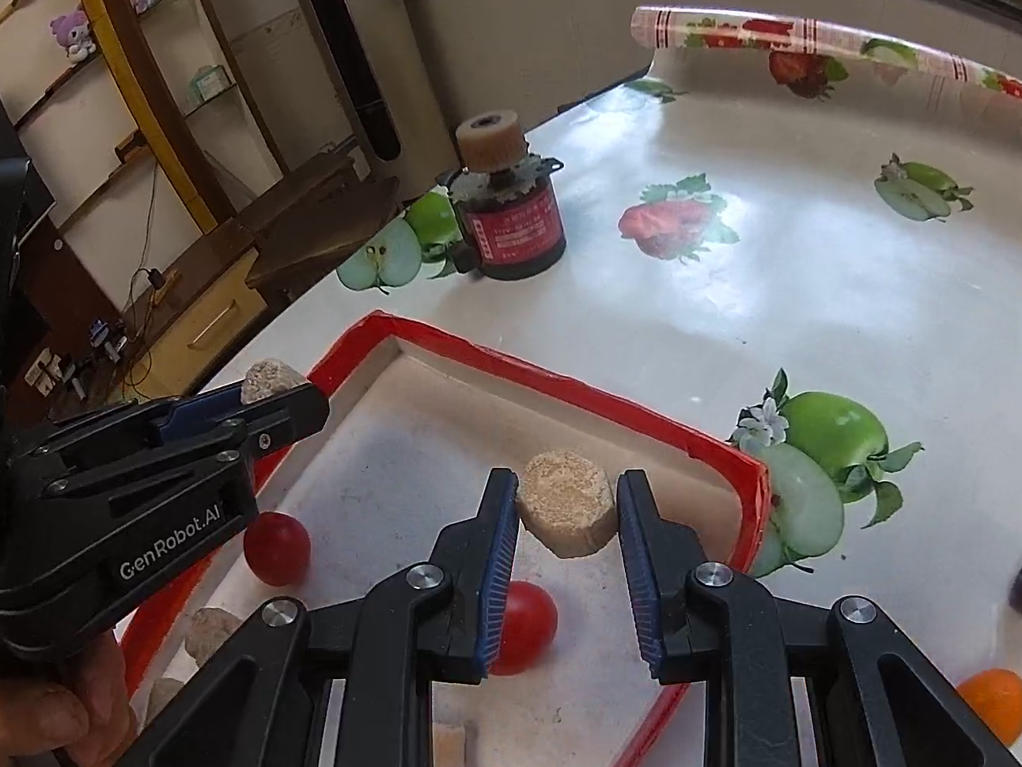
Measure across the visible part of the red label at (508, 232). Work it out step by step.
Real size ≈ 4.8 cm
Edges: (476, 242), (559, 217)
Size in the image = √((559 − 476)² + (242 − 217)²) = 87 px
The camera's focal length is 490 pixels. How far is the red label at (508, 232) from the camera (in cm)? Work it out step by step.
Distance = focal length × real size ÷ size in the image = 490 × 4.8 ÷ 87 = 27.0 cm
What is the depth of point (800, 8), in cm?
80.2
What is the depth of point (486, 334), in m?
0.26
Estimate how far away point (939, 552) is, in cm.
13.4
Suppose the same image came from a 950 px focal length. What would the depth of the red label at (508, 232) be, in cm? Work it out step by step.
Distance = focal length × real size ÷ size in the image = 950 × 4.8 ÷ 87 = 52.4 cm
